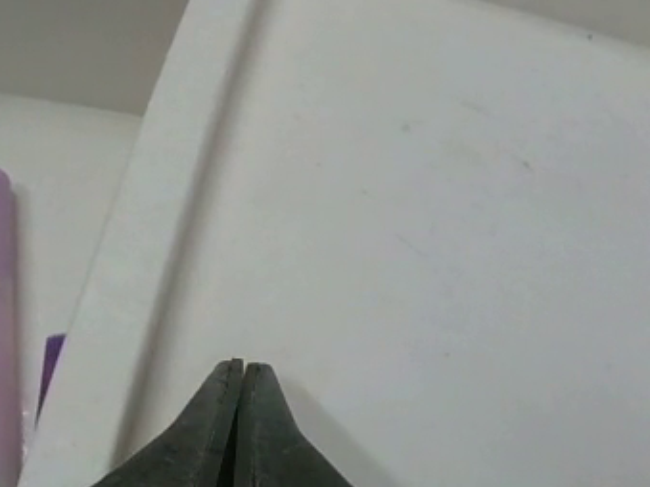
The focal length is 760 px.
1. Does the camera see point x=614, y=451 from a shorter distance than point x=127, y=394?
no
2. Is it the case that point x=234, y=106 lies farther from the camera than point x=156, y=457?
yes
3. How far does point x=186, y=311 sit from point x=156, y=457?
roughly 70 millimetres
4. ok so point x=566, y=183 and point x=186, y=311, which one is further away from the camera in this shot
point x=566, y=183
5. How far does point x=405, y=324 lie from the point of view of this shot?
roughly 172 millimetres
